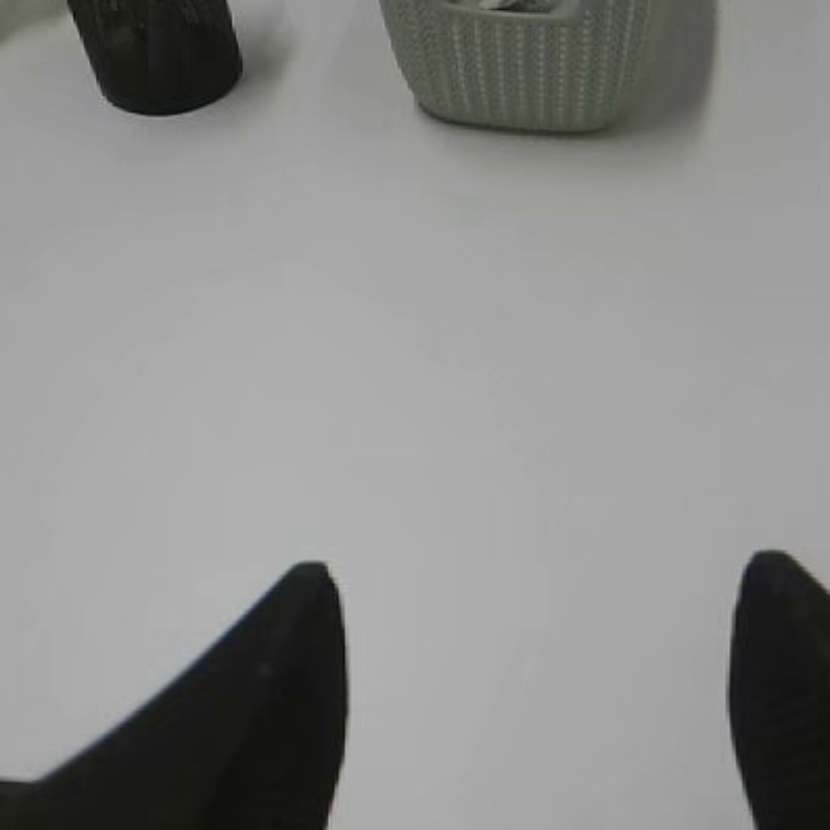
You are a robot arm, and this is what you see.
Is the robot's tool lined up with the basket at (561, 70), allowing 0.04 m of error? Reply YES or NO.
YES
